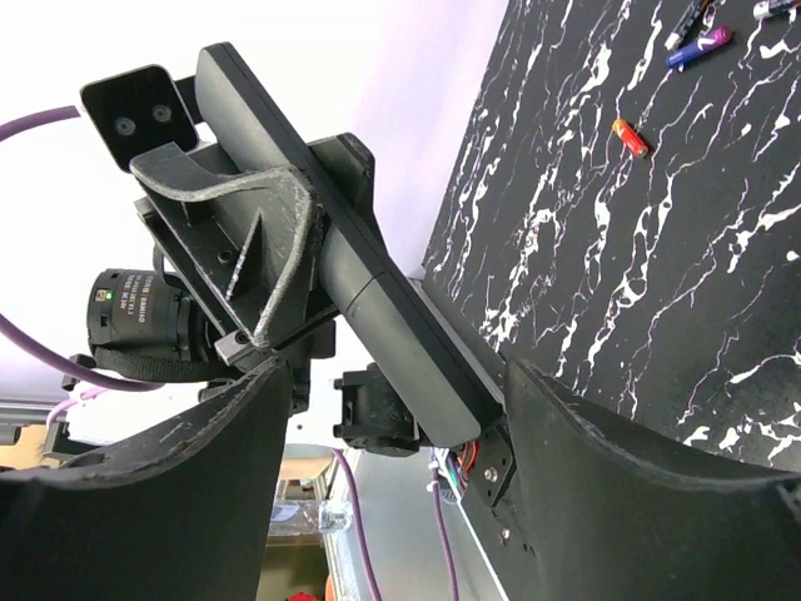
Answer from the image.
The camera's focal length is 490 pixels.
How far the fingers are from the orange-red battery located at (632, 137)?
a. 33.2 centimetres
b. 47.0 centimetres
a.
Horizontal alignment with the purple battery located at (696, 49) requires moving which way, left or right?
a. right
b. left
a.
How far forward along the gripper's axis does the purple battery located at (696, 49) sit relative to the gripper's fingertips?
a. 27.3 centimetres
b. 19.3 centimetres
a.
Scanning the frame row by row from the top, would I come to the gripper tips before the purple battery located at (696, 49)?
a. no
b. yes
a.
